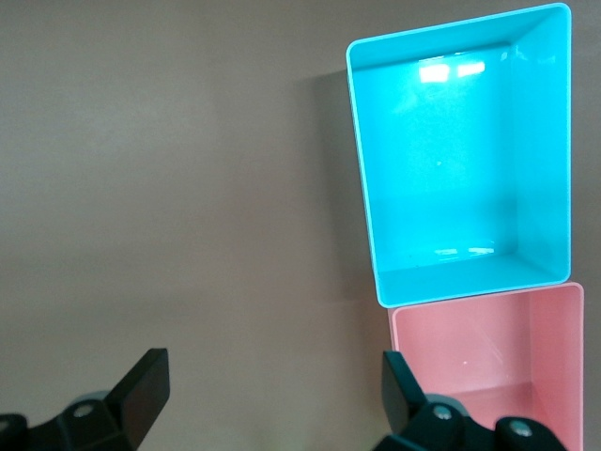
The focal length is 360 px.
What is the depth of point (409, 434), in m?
0.095
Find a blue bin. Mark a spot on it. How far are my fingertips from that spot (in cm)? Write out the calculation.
Where the fingertips would meet: at (278, 359), depth ≈ 16.4 cm
Blue bin: at (460, 102), depth ≈ 50.0 cm
Ahead = object depth - fingertip depth = 50.0 - 16.4 = 33.6 cm
Right of the fingertips ≈ 22.9 cm
Down from the fingertips ≈ -23.1 cm
Straight-line distance = √(ahead² + right² + down²) = √(33.6² + 22.9² + (-23.1)²) = 46.8 cm
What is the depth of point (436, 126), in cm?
50.7
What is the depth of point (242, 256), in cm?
55.2
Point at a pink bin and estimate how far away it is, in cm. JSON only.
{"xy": [501, 352], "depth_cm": 57.8}
